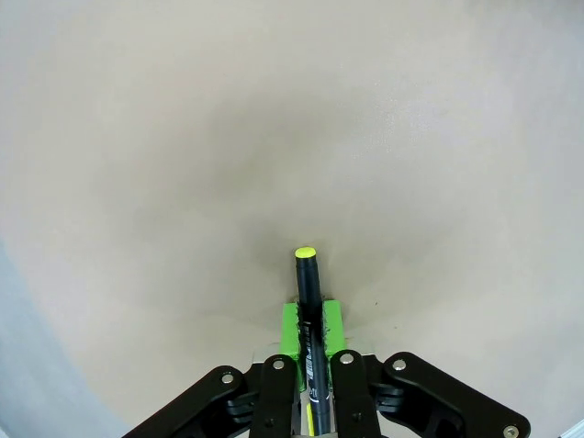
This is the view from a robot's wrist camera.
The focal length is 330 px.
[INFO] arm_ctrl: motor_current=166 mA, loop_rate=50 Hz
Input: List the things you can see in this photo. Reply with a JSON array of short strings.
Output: ["marker", "robot gripper", "pale surface"]
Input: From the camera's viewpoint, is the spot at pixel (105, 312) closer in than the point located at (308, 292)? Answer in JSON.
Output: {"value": false}
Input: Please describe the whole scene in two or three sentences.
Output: A black gripper with bright green finger pads holds a black marker with a yellow end. Behind it is a plain, pale surface with soft shadows. Nothing else is resting on the surface apart from a few tiny specks.
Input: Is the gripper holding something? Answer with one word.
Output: Yes
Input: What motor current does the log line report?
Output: 166 mA
